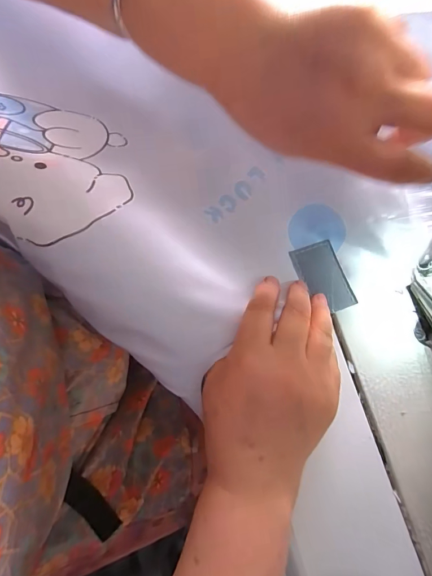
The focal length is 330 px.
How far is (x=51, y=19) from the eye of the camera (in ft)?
1.048

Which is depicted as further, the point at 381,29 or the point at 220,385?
the point at 220,385

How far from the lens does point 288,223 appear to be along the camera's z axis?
0.280 metres

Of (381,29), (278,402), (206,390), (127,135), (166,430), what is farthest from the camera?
(166,430)

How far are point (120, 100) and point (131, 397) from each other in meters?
0.326

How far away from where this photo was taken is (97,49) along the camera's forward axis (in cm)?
31.3

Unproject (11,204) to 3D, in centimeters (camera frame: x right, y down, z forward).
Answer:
(-13.6, -5.8, 22.9)

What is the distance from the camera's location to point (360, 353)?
26.1cm

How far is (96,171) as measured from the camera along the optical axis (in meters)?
0.251

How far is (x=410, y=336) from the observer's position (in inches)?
10.39

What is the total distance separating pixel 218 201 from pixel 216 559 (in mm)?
245

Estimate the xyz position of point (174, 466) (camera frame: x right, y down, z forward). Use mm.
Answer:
(-44, 201, 386)

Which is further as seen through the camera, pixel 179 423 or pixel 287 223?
pixel 179 423

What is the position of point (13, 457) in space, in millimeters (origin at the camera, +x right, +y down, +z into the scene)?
(-121, 102, 211)

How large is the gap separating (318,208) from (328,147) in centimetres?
10.7

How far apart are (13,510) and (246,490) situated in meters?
0.136

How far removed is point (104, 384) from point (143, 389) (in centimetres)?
7.1

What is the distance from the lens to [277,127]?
0.183 metres

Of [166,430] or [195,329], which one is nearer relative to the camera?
[195,329]

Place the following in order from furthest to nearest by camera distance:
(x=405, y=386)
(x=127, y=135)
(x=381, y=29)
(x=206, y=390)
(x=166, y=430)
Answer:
(x=166, y=430) → (x=127, y=135) → (x=405, y=386) → (x=206, y=390) → (x=381, y=29)

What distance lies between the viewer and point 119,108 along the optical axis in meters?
0.288

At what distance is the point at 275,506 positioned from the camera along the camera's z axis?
19.7 centimetres

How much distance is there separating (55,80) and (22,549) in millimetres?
352
